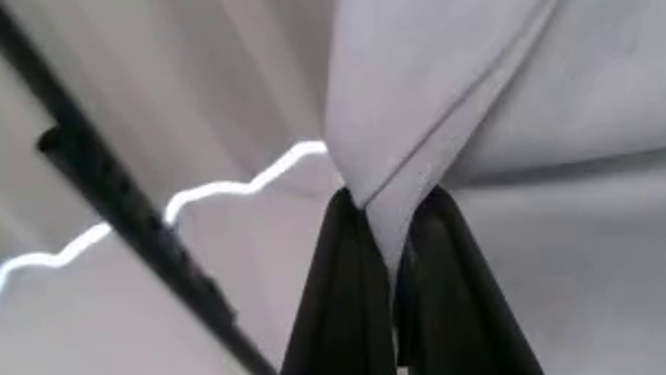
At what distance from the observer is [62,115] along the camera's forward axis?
1.553 ft

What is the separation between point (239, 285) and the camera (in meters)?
1.271

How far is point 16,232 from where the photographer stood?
4.420 feet

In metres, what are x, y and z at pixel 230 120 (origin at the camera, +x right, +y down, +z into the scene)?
(-0.186, -0.122, 1.308)

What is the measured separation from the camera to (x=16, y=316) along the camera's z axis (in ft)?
4.483

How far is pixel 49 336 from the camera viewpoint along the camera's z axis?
131.6 cm

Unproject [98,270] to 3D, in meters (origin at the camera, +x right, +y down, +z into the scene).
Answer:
(-0.460, 0.163, 1.387)

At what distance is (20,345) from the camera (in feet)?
4.344

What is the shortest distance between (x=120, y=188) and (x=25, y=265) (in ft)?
3.368

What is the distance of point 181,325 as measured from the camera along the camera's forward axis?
1251 mm

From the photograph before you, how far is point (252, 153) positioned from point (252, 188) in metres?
0.072

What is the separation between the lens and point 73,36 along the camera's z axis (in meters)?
1.106

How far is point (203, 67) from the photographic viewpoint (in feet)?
3.977

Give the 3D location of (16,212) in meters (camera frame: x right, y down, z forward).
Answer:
(-0.588, 0.048, 1.315)
